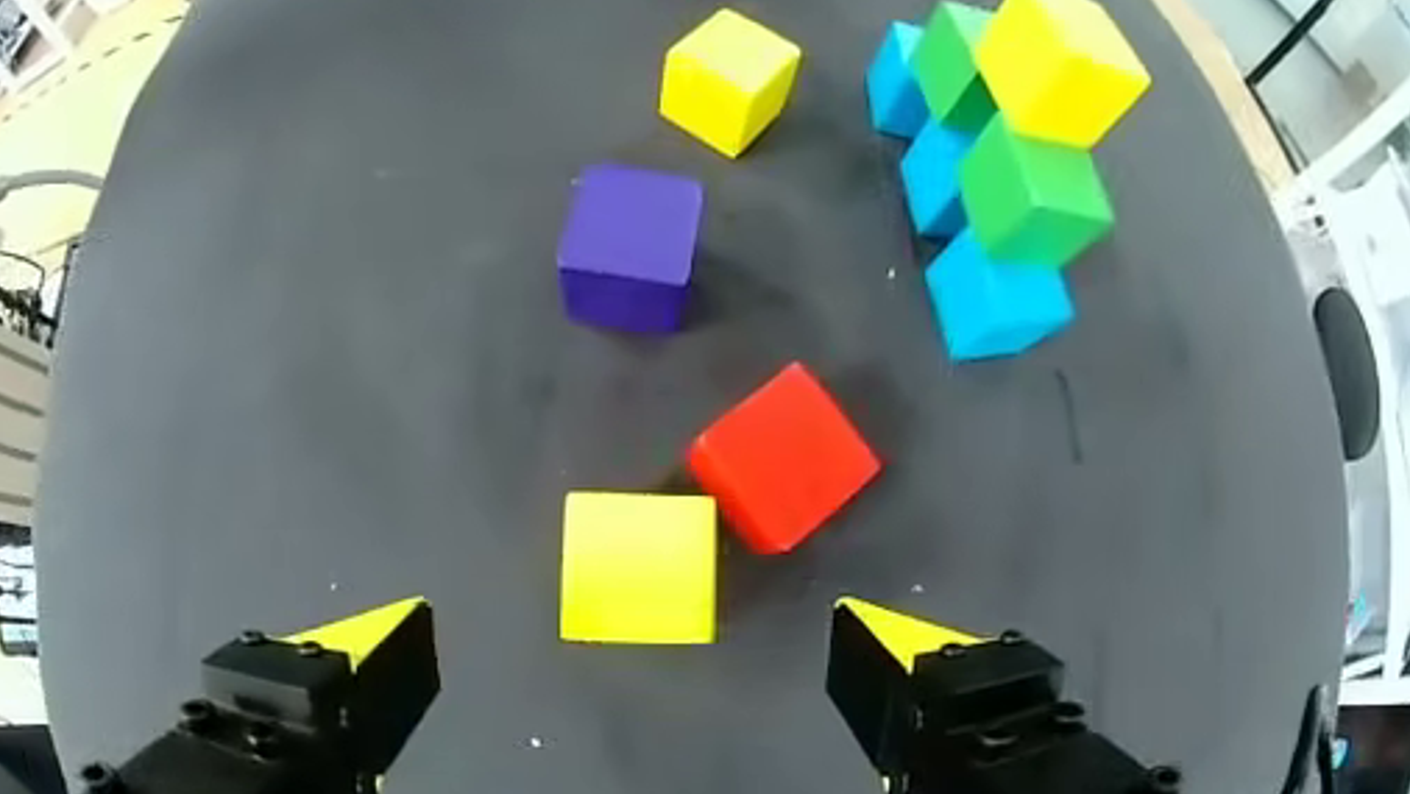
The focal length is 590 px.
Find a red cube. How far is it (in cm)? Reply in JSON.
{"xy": [781, 461], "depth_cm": 11.9}
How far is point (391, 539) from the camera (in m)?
0.139
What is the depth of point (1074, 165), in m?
0.112
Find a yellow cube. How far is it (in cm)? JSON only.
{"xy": [731, 71], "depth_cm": 14.6}
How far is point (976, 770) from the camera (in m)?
0.051
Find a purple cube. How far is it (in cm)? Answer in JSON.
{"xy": [625, 252], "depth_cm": 12.8}
